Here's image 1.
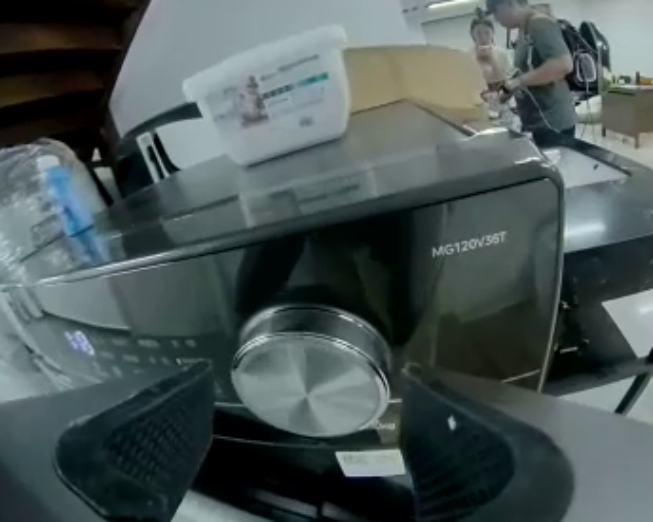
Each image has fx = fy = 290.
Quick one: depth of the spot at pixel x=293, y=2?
40.9 in.

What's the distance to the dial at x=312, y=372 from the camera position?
4.1 in.

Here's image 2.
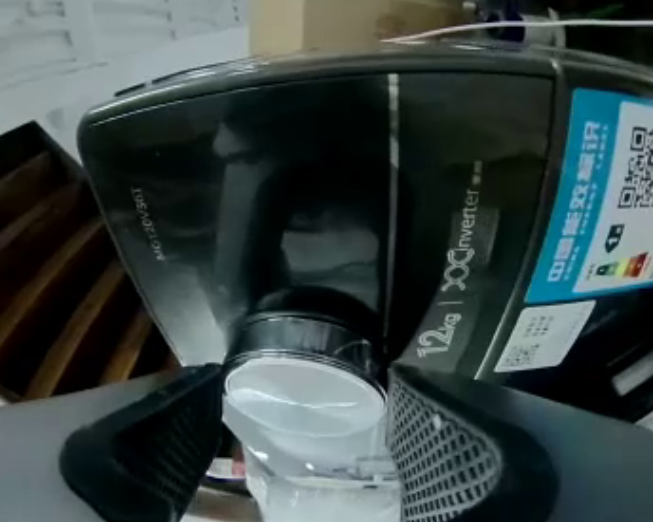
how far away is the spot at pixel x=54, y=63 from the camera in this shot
46.2 in.

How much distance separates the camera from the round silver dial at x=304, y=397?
3.8 in.

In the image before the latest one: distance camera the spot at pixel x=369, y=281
3.9 in.

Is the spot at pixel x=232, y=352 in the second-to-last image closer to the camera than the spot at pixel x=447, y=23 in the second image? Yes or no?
Yes.

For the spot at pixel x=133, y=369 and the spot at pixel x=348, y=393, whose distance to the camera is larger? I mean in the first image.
The spot at pixel x=133, y=369.

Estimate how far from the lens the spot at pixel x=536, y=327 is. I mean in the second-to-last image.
4.0 in.

